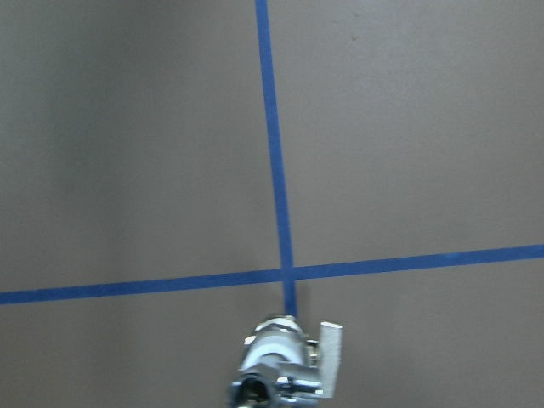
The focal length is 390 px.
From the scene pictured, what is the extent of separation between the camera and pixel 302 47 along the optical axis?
0.35 meters

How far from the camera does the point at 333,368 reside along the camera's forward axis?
0.798 feet

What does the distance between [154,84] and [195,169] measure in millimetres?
90

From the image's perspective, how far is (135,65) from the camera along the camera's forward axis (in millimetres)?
365

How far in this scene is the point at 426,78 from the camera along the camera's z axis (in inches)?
13.35

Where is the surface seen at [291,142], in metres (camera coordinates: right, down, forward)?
(0.018, -0.054, 0.344)

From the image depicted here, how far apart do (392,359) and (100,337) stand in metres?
0.25

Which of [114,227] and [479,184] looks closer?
[479,184]

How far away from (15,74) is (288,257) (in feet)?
1.03

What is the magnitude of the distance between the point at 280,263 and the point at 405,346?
121 mm

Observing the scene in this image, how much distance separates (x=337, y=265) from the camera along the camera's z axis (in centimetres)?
32.9

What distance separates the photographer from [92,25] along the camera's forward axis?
1.228 feet

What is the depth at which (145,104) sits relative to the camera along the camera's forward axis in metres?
0.36

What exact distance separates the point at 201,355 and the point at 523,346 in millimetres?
258

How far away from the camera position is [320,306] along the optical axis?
0.33 meters

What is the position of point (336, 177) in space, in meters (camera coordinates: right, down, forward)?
(0.056, -0.023, 0.337)

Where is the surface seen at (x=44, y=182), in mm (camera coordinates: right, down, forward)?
(-208, -20, 360)

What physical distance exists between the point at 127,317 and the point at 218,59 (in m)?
0.24

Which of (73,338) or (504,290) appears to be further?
(73,338)

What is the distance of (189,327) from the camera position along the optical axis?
0.33m
